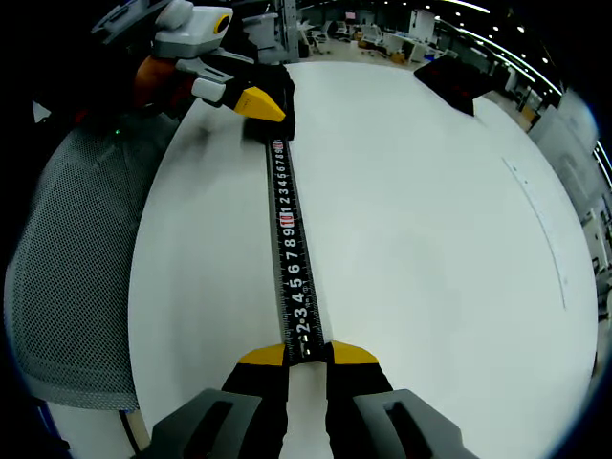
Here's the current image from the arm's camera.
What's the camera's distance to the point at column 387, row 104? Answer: Depth: 9.3 inches.
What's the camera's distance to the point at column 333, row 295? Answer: Depth: 5.3 inches.
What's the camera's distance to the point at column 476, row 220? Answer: Depth: 6.0 inches.
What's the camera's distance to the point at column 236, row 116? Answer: Depth: 9.3 inches.
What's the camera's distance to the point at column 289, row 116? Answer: Depth: 7.5 inches.
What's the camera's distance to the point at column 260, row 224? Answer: Depth: 6.3 inches.
